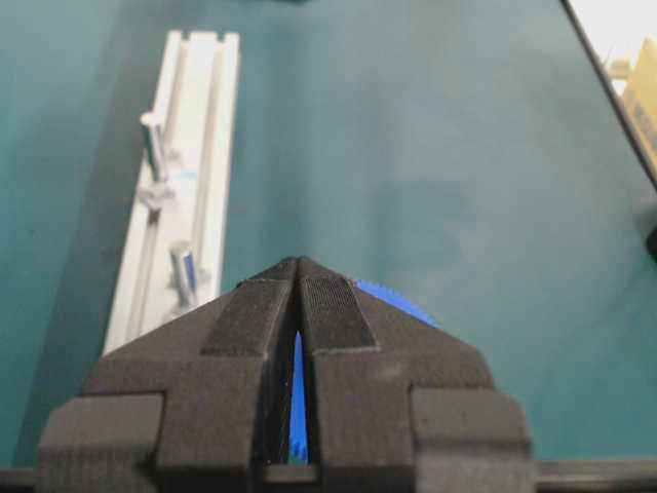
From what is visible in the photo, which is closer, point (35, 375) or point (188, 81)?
point (35, 375)

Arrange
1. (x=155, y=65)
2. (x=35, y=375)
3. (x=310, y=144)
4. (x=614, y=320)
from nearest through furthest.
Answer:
(x=35, y=375)
(x=614, y=320)
(x=310, y=144)
(x=155, y=65)

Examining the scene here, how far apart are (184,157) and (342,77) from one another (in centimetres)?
18.8

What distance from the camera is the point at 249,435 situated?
8.6 centimetres

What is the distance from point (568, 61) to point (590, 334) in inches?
12.84

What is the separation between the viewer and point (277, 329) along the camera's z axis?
12.0cm

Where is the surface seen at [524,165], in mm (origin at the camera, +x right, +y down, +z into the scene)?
(170, -63, 536)

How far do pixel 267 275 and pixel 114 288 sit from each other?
31.0 cm

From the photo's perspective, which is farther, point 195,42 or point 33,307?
point 195,42

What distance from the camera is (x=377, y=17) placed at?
2.202 feet

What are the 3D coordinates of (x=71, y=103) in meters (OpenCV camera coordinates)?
(-0.207, -0.117, 0.550)

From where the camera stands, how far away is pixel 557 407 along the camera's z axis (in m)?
0.396

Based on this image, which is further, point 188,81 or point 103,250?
point 188,81

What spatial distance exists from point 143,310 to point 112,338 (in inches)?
0.96

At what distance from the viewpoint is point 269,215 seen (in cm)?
48.2

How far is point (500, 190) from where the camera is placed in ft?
1.692

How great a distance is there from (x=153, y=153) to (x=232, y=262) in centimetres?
9.3

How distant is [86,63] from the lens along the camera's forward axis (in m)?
0.588

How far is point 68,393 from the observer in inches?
14.97

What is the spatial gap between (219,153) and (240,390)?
417mm

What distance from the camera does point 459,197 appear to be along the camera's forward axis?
19.97 inches

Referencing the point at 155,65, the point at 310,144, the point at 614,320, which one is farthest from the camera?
the point at 155,65

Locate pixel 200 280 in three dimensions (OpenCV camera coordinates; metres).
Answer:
(-0.072, 0.024, 0.405)
